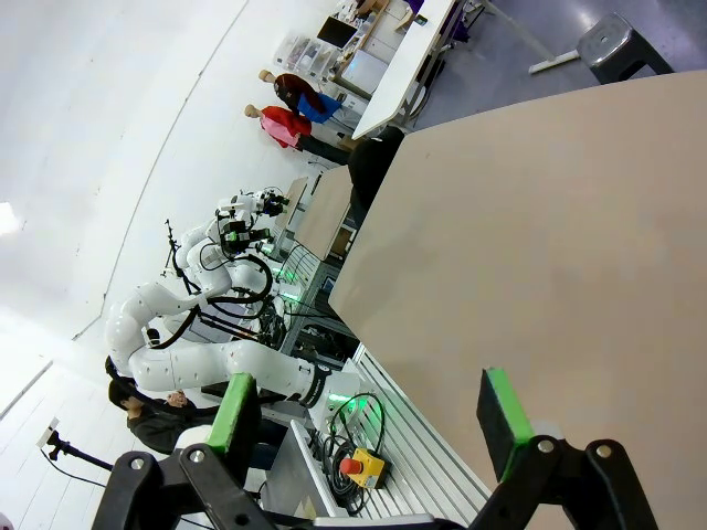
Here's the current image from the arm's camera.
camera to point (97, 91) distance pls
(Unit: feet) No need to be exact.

12 feet

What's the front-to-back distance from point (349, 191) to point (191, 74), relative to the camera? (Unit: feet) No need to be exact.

6 feet

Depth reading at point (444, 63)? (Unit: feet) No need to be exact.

13 feet

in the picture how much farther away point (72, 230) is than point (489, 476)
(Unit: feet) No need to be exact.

12 feet

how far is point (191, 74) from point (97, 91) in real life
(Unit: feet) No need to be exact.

4 feet

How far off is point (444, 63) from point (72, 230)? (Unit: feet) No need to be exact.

15 feet

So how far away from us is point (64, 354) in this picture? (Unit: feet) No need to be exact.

11 feet

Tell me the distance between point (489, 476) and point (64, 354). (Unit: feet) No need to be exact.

15 feet

